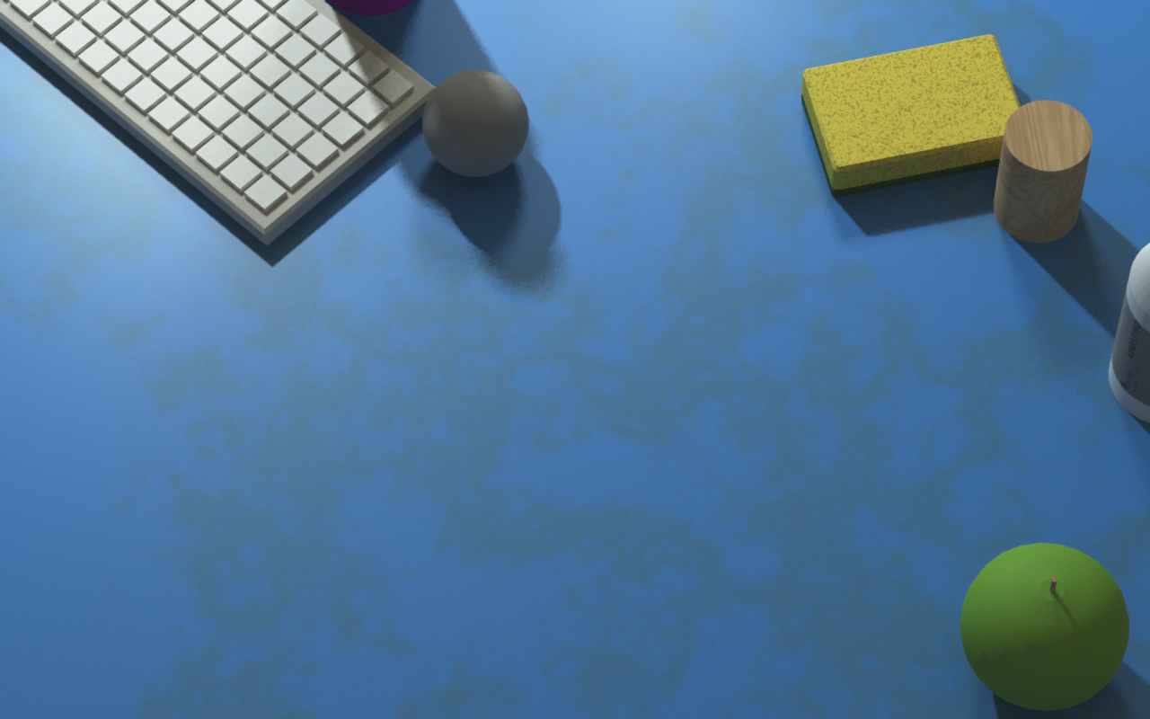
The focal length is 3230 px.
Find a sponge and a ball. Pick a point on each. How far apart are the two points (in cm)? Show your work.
Sponge: pixel (909, 114), depth ≈ 171.5 cm
Ball: pixel (475, 123), depth ≈ 168.8 cm
Gap in the image plane ≈ 23.0 cm
Depth gap = 171.5 - 168.8 = 2.7 cm
Total distance = √(gap in the image plane² + depth gap²) = √(23.0² + 2.7²) = 23.2 cm
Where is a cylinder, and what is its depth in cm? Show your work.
Position in the image: (1042, 171)
Opposite edges: (1030, 242), (1054, 101)
Size in pixels = √((1054 - 1030)² + (242 - 101)²) = 143 px
True size ≈ 7.8 cm
Distance = focal length · true size / size in pixels = 3230 · 7.8 / 143 = 176.2 cm
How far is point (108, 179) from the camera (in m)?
1.737
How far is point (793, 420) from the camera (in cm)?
164.7
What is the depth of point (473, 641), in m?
1.584
